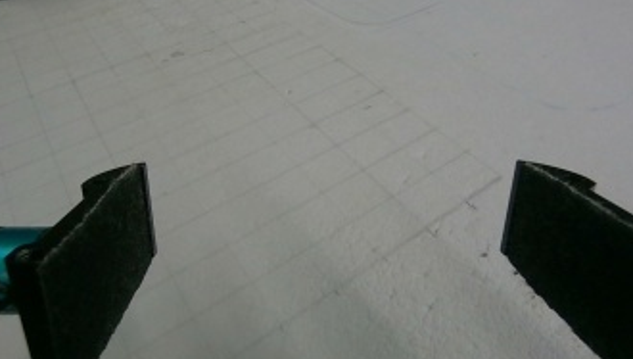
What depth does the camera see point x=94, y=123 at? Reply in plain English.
About 21.3 cm.
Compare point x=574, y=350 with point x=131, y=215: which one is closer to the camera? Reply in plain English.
Pretty sure it's point x=131, y=215.
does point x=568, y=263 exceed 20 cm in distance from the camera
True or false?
false
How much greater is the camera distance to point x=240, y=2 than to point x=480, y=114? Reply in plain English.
by 8.4 cm
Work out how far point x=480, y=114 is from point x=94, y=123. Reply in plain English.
It comes to 20.3 cm.
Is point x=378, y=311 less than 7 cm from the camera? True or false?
false
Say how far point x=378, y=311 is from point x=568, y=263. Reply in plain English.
Looks like 7.7 cm.
